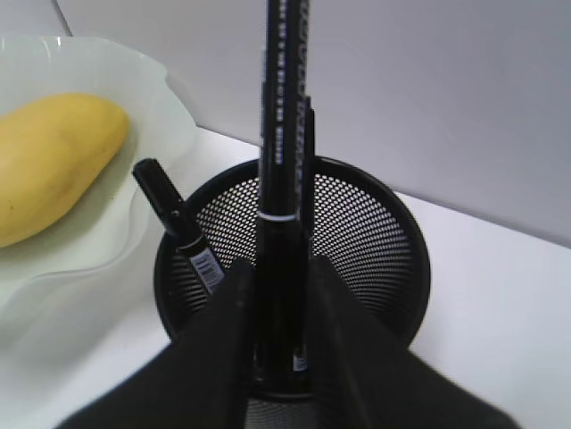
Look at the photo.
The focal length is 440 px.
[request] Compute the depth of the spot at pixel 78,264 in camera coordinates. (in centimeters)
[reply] ~24.3 centimeters
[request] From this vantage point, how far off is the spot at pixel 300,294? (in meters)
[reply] ~0.108 meters
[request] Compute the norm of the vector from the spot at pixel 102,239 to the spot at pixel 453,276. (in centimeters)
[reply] ~19.7 centimeters
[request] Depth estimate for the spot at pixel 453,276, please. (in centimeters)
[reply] ~23.3 centimeters
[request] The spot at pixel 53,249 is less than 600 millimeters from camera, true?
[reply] yes
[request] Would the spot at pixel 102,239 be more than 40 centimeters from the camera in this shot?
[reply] no
